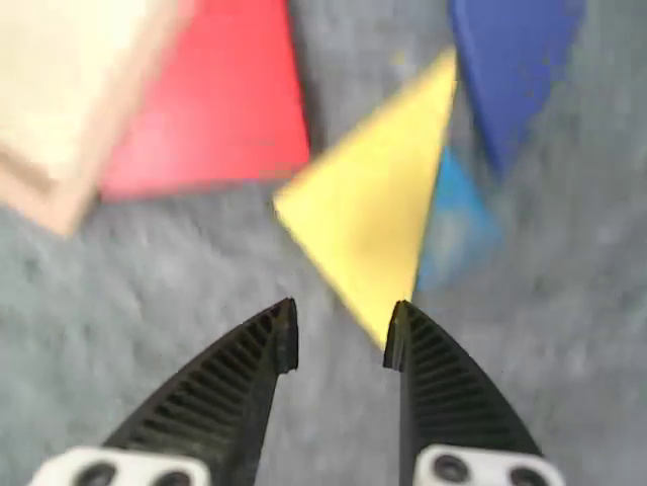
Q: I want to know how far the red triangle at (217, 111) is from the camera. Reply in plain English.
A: It's about 13.8 cm away.
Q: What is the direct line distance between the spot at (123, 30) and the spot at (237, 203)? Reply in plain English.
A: 5.9 cm
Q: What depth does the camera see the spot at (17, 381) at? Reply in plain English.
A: The depth is 17.5 cm.
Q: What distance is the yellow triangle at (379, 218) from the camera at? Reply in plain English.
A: 14.8 cm from the camera.
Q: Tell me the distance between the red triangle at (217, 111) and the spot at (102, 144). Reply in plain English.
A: That's roughly 3.8 cm.
